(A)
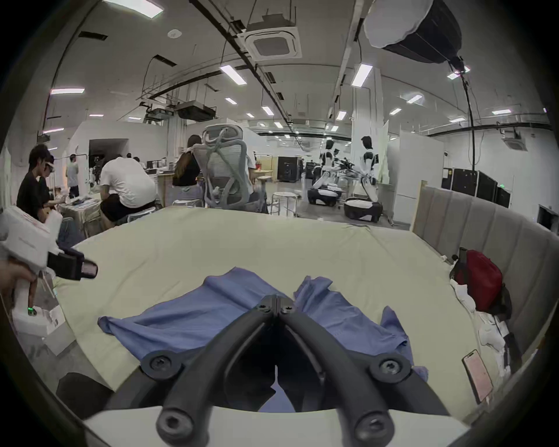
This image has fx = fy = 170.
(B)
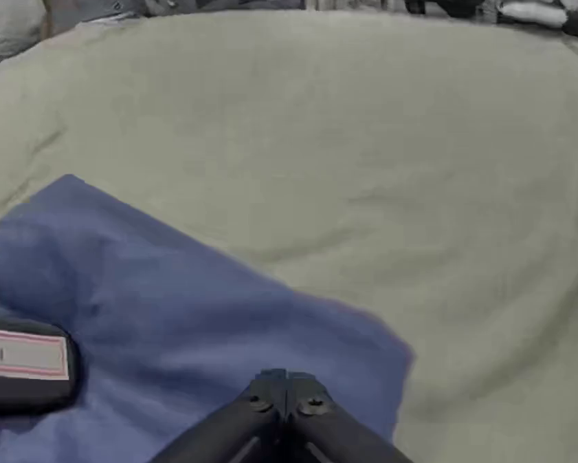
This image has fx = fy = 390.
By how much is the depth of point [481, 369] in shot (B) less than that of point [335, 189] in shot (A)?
3.80 metres
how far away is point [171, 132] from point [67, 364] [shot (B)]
Approx. 0.29 metres
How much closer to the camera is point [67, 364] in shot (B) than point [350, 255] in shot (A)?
0.48 metres
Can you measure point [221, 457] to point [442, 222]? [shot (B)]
Approx. 0.24 metres
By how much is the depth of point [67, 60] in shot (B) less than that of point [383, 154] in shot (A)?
2.13 metres
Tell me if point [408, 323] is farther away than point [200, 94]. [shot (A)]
Nope
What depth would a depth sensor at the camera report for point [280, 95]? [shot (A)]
Approx. 6.33 metres
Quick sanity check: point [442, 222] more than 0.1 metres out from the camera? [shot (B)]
Yep
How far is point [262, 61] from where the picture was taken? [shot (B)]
Approx. 0.58 metres
